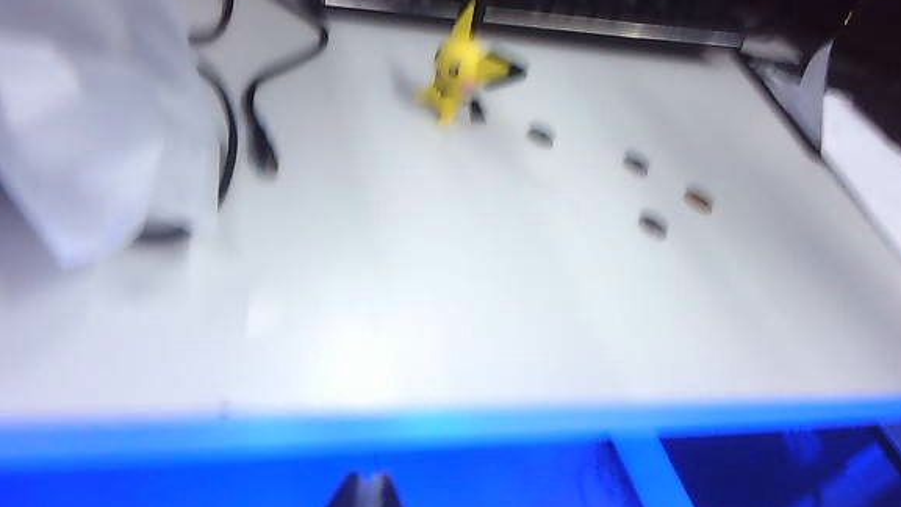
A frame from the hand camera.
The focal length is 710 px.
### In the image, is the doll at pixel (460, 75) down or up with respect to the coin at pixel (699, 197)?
up

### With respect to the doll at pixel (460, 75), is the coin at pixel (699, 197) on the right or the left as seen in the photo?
right

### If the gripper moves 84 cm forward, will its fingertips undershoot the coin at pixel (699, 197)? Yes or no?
no

